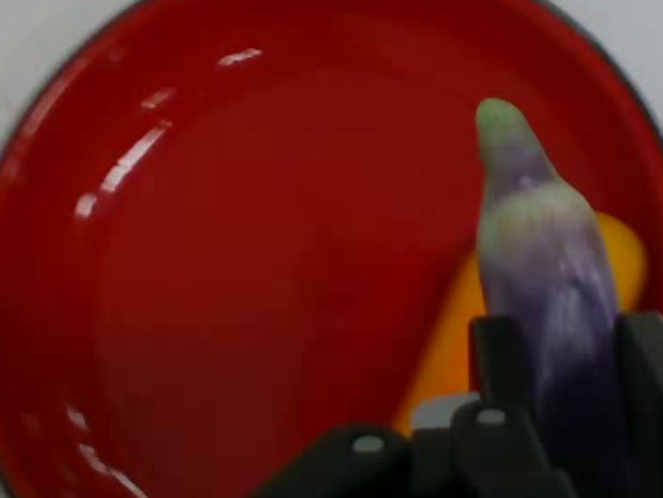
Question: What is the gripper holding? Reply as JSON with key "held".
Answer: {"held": "eggplant"}

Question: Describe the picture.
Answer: A dark gripper holds a purple eggplant with a green tip over a shiny red plate, with a yellow-orange object lying beneath it.

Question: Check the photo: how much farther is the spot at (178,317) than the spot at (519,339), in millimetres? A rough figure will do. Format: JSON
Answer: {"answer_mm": 200}

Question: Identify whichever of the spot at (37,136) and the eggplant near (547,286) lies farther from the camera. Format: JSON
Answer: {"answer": "spot at (37,136)"}

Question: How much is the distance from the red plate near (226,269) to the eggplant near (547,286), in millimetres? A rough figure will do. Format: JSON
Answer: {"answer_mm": 207}

